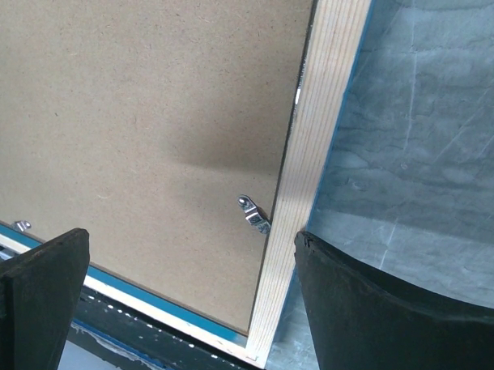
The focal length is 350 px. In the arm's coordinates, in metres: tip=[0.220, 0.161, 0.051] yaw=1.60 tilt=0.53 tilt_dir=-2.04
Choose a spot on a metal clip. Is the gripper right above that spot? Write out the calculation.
Metal clip: pixel (256, 218)
Spot straight below the gripper: (227, 190)
Gap right in the picture ≈ 0.017 m
Gap up in the picture ≈ -0.011 m
Picture right, in the arm's axes = (cos(yaw), sin(yaw)) = (cos(1.60), sin(1.60)) = (-0.029, 1.000)
Picture up, in the arm's axes = (-sin(yaw), cos(yaw)) = (-1.000, -0.029)
Move = gap right × picture right + gap up × picture up = 0.017 × (-0.029, 1.000) + (-0.011) × (-1.000, -0.029) = (0.011, 0.017) m
Goal = tip + move = (0.220, 0.161) + (0.011, 0.017) = (0.231, 0.178) m
Length of the move = √(0.011² + 0.017²) = 0.02025 m
Lined up (within 0.02 m)? 0.02025 ≥ 0.02, so no
